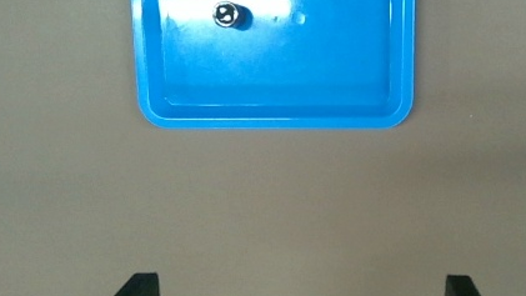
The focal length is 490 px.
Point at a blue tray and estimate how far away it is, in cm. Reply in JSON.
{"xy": [402, 14], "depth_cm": 56.6}
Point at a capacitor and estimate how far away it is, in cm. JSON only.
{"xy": [230, 14], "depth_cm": 55.1}
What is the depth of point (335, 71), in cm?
60.3
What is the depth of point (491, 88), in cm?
60.1
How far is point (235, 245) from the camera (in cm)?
64.7
